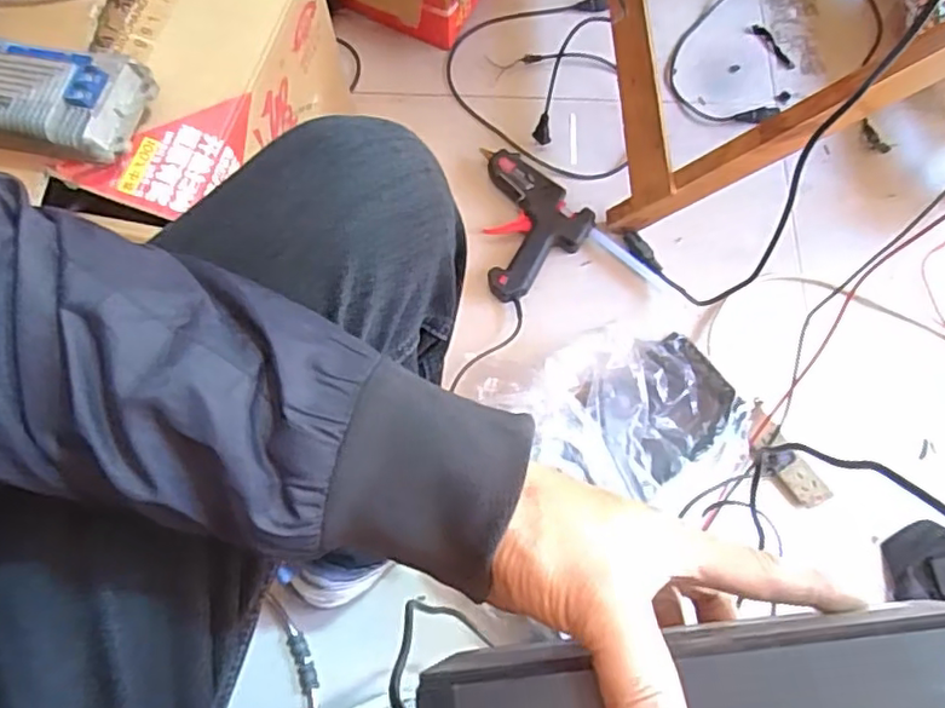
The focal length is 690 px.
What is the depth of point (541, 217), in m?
0.880
